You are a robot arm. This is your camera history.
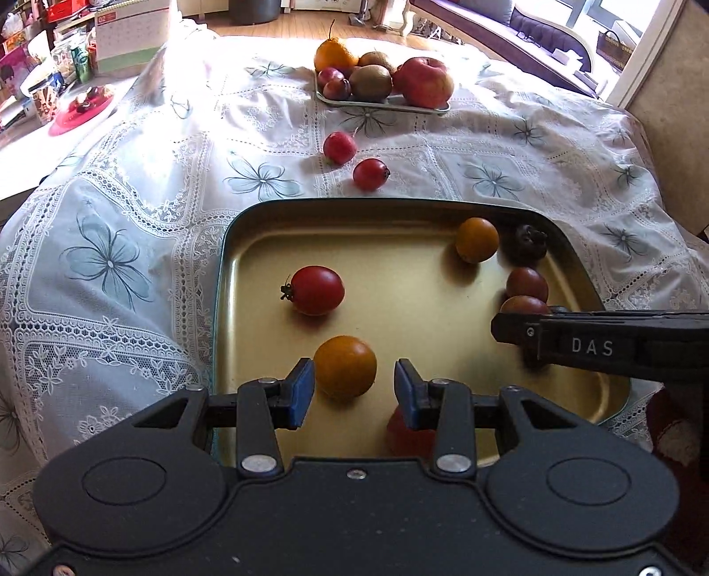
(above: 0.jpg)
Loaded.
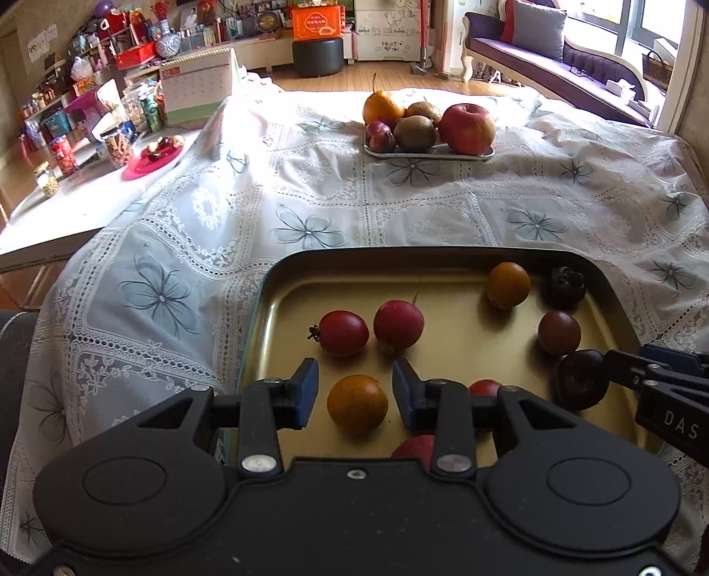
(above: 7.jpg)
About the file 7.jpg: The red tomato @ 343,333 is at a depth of 23.6cm.
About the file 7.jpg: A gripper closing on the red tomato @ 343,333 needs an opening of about 3.8cm.
